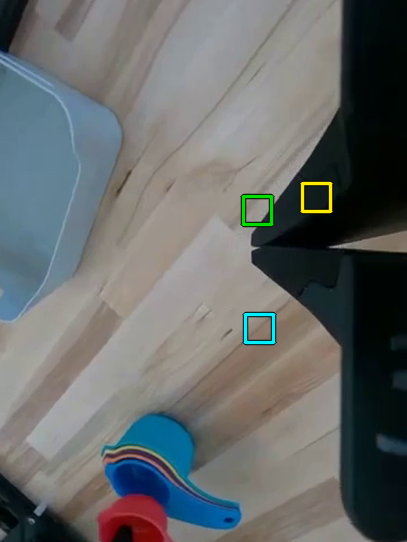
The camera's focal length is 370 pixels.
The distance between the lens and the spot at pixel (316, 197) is 0.067 m.
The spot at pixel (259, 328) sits 0.334 m from the camera.
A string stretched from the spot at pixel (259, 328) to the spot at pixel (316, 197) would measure 0.277 m.
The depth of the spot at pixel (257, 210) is 0.302 m.
